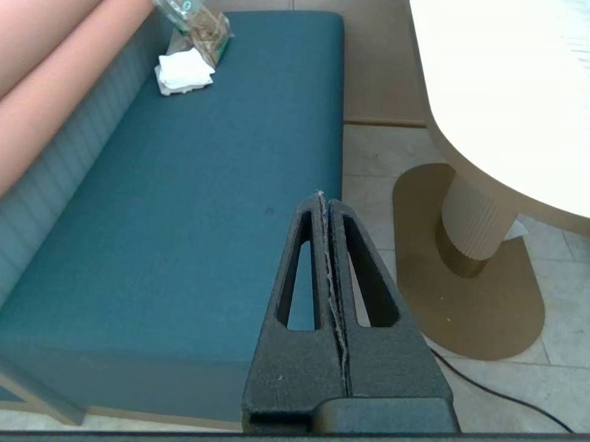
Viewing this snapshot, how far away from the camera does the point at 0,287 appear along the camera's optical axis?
2.084 ft

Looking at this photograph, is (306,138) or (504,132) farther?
(306,138)

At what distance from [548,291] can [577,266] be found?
0.146 meters

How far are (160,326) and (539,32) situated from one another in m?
0.680

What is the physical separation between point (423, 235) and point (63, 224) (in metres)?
0.943

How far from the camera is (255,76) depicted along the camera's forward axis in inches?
42.13

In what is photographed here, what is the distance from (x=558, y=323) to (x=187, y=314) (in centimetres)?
97.0

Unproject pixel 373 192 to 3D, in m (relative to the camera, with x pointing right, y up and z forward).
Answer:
(0.268, 0.097, 1.368)

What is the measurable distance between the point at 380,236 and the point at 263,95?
21.64 inches

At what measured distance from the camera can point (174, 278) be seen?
0.646 metres

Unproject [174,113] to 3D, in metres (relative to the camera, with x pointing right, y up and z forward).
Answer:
(-0.293, 0.262, 0.966)

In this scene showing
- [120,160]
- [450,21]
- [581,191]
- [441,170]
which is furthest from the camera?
[441,170]

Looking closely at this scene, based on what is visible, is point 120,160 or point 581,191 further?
point 120,160

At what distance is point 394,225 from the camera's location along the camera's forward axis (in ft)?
4.139

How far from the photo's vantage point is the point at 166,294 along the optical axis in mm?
626

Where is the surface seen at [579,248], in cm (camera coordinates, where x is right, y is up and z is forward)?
(85.0, -8.4, 120.2)

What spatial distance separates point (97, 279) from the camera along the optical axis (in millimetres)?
651

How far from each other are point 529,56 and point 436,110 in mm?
188

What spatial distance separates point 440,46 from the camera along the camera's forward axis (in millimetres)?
520

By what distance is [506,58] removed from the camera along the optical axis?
19.72 inches

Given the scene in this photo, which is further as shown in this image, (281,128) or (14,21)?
(281,128)

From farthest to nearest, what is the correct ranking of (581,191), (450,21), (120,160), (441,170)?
(441,170) → (120,160) → (450,21) → (581,191)

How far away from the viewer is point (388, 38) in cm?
142.0
